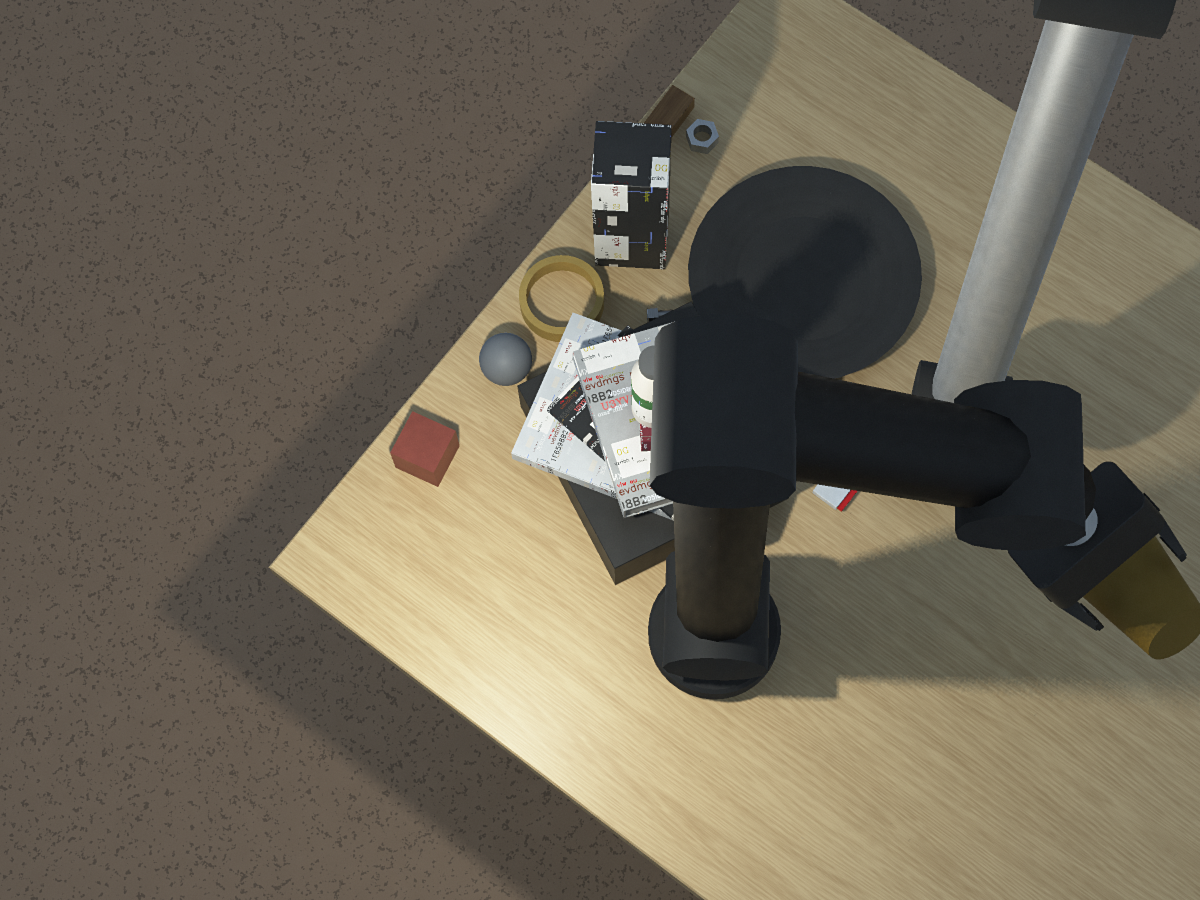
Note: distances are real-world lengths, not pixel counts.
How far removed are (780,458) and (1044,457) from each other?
290 millimetres

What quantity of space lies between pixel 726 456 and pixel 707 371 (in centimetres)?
6.4

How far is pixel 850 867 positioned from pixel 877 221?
2.292 ft

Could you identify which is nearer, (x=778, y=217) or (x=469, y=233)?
(x=778, y=217)

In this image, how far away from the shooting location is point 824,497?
220.4cm

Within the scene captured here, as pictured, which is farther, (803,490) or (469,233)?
(469,233)

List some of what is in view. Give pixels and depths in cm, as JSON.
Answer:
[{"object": "ball", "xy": [505, 359], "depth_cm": 221.0}, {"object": "cube", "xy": [425, 449], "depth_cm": 218.5}]

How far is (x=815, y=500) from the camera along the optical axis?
221.3cm

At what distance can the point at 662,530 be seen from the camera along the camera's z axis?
213.6cm

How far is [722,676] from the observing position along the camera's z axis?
6.869 feet

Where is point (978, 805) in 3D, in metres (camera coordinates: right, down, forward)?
(0.381, 0.358, 2.111)

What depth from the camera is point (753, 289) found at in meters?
2.285

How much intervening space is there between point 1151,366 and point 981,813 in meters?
0.521

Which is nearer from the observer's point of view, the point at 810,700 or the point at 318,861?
the point at 810,700

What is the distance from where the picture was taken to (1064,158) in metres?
1.680

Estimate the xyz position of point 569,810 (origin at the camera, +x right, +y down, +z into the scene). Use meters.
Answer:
(-0.042, 0.500, 2.911)

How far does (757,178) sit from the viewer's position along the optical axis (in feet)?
7.572

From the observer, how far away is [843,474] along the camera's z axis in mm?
1543
